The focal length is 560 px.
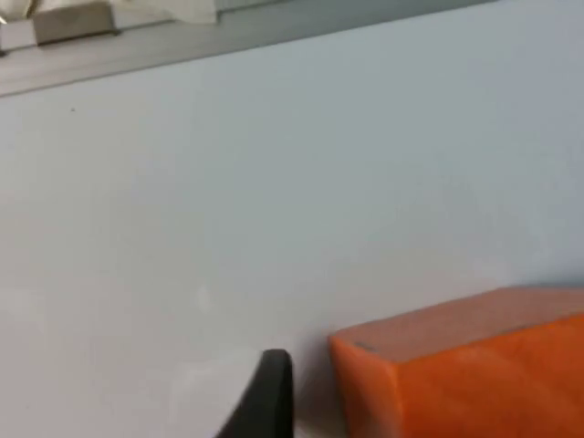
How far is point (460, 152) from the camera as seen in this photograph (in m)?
0.156

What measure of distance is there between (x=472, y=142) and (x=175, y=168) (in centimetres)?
8.1

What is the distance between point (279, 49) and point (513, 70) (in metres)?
0.067

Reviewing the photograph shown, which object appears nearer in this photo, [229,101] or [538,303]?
[538,303]

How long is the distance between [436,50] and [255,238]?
7.4cm

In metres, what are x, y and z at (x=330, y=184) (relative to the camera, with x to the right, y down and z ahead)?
(0.010, -0.012, 0.150)

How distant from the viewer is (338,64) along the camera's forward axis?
0.505 ft

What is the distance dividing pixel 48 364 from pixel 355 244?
81mm

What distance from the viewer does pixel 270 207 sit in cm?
14.7

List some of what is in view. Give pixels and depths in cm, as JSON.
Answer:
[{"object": "orange cube", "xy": [465, 374], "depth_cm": 9.0}]

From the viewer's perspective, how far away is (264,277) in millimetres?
144

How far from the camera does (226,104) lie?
148 mm

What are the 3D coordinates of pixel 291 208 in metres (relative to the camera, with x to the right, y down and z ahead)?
(-0.001, -0.006, 0.147)

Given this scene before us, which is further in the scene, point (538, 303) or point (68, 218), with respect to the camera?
point (68, 218)

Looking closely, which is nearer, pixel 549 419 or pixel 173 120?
pixel 549 419

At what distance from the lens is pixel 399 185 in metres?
0.152

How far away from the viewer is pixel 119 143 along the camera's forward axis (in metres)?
0.143

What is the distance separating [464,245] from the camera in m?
0.153
